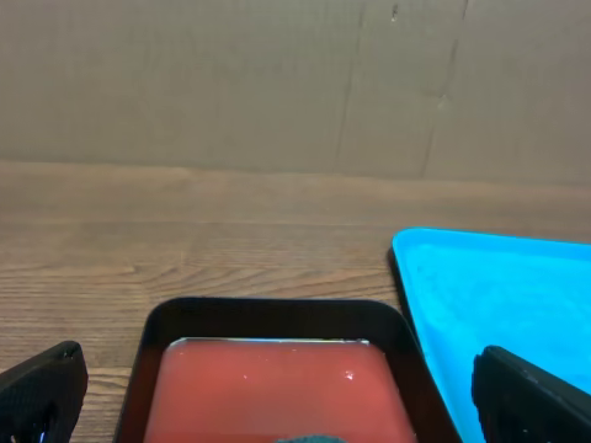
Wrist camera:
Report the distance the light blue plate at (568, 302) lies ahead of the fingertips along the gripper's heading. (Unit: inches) Something like 9.8 in.
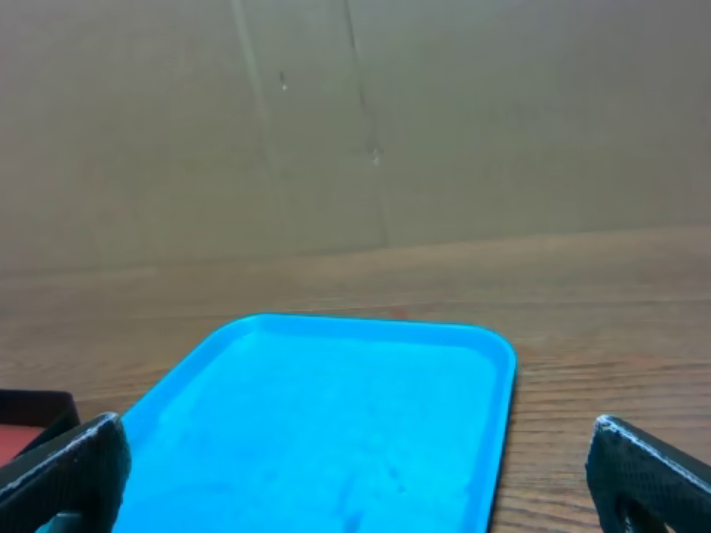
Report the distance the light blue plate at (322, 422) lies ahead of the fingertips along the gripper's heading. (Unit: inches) Something like 8.3 in.
